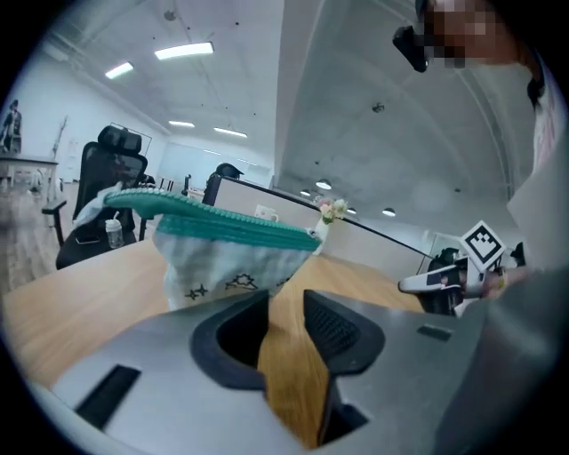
1. Can you tell how far the surface at (392, 264) is from the camera? (in cm) Roughly is fine. Tell me briefly.
Around 86 cm.
2. Would you say the pouch at (222, 252) lies more than 12 cm from where the camera is? (yes/no)
No.
3. What's the range from the camera to the surface at (234, 205)? (in cm) Roughly is fine. Tell me briefly.
It's roughly 70 cm from the lens.
4. Compared with the surface at (355, 159), is the surface at (344, 119) farther from the camera? (yes/no)
No.
5. Where along the depth axis is the surface at (182, 163), counting from the camera? (in cm) Roughly is fine. Tell me briefly.
That's 428 cm.
6. camera distance: the surface at (248, 208) less than the surface at (291, 313)? (yes/no)
No.
